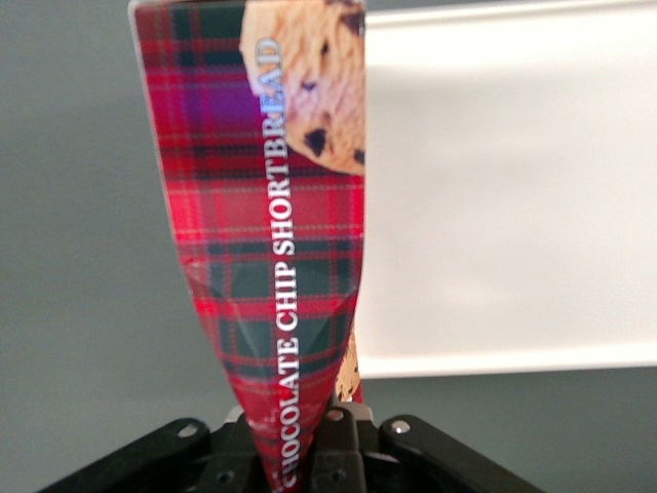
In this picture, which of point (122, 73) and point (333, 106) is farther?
point (122, 73)

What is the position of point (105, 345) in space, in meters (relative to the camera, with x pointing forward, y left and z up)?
(0.371, 0.212, -0.088)

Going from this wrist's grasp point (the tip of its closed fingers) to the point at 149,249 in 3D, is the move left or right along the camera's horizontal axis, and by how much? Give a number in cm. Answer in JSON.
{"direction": "left", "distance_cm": 13.4}

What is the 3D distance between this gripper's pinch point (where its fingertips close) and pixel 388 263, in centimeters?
17.3

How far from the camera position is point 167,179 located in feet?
0.25

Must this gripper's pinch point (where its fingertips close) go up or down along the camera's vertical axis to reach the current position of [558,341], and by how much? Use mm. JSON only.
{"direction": "down", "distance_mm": 29}

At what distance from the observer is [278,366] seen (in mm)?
87

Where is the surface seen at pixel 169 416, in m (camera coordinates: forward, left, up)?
(0.417, 0.170, -0.173)

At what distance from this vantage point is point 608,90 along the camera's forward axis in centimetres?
25.6

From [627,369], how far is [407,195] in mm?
283

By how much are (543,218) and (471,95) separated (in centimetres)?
11.1

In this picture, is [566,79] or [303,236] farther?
[566,79]

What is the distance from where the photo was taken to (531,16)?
0.784 feet

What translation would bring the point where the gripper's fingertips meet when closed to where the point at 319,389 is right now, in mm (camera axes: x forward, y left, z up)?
(-72, -9, 21)

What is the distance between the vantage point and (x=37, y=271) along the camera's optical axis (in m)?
0.33

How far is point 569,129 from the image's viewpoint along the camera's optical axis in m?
0.27

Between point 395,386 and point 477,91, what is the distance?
0.27 m

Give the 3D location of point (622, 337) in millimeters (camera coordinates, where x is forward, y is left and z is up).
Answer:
(354, -261, -77)

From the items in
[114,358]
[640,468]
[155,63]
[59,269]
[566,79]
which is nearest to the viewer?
[155,63]

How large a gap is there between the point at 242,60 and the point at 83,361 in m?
0.41

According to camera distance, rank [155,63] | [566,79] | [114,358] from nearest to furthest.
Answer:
[155,63], [566,79], [114,358]

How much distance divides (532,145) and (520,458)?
35.6 cm

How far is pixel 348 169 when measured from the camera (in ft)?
0.25

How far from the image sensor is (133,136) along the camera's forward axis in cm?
27.5

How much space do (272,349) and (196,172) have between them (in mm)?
40

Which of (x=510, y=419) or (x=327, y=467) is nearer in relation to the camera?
(x=327, y=467)

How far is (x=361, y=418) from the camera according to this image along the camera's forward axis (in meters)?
0.12
